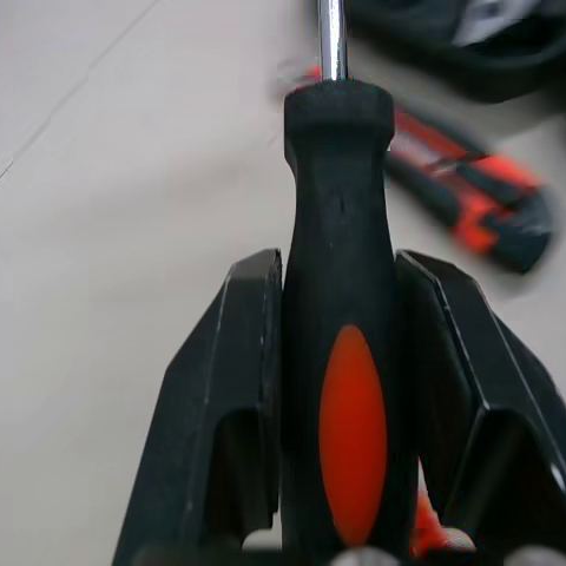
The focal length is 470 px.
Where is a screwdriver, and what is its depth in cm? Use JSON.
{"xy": [347, 447], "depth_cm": 6.8}
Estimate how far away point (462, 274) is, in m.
0.075
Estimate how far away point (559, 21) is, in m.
0.204
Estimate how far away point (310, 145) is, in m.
0.088
